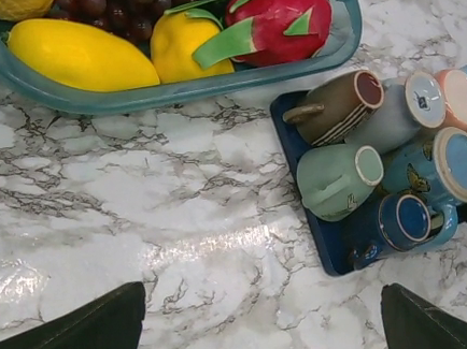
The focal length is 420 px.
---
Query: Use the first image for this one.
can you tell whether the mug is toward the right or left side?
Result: right
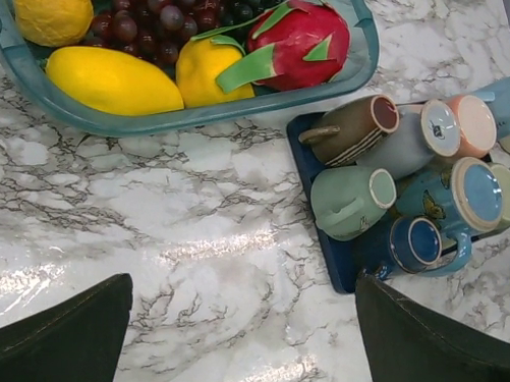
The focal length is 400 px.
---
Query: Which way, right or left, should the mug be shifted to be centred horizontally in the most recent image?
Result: left
